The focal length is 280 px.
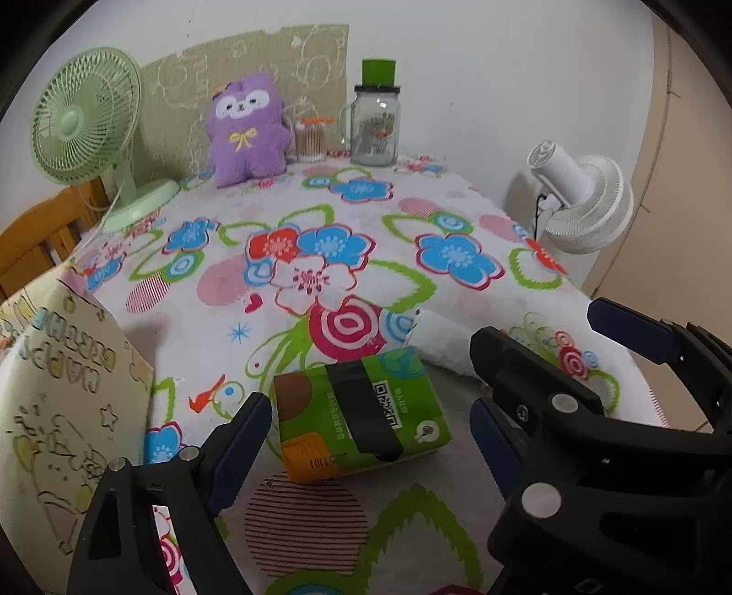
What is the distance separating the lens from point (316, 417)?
115mm

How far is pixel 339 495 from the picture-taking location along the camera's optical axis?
0.113m

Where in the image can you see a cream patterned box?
[63, 403]

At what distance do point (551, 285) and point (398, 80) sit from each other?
49.1 cm

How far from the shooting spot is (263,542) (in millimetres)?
92

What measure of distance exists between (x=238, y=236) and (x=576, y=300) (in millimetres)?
336

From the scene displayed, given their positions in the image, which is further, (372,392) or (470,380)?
(470,380)

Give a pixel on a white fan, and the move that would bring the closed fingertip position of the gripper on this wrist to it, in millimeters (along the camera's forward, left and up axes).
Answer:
(581, 202), offset (336, -489, 303)

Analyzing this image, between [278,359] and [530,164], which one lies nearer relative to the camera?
[278,359]

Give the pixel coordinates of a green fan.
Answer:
(87, 128)

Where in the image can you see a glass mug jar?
[374,124]

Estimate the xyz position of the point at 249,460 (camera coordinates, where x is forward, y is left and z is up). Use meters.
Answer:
(0.086, 0.043, -0.051)

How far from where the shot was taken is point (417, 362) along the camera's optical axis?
13.4 centimetres

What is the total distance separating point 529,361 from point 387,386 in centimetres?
7.2

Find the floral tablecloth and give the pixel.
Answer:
[320,219]

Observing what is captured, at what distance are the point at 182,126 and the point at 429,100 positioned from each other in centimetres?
50.3

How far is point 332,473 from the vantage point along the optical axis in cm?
10.3

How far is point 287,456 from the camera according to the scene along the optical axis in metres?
0.103

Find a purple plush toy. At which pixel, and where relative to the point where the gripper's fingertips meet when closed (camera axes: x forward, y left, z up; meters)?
(247, 133), offset (0.197, 0.183, 0.315)

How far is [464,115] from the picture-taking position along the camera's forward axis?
478mm

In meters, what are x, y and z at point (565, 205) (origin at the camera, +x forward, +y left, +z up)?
(0.505, -0.465, 0.269)

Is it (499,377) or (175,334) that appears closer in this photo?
(499,377)

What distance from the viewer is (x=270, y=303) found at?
0.636ft
